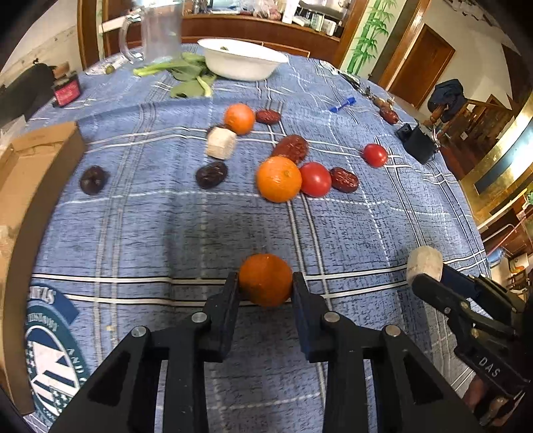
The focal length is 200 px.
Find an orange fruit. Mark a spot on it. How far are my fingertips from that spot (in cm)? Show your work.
Where the fingertips would meet: pixel (265, 277), depth ≈ 13.1 cm
Orange fruit: pixel (265, 277), depth ≈ 10.6 cm
Forward = object depth - fingertip depth = 10.6 - 13.1 = -2.5 cm
Right of the fingertips ≈ 0.0 cm
Down from the fingertips ≈ -0.7 cm
Straight-line distance = sqrt(forward^2 + right^2 + down^2) = sqrt((-2.5)^2 + 0.0^2 + (-0.7)^2) = 2.6 cm
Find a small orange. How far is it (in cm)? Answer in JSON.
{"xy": [239, 116], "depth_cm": 17.9}
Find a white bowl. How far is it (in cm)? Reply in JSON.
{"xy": [245, 60], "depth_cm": 22.1}
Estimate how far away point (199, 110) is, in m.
0.208
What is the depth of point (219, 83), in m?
0.254
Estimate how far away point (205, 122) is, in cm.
20.1
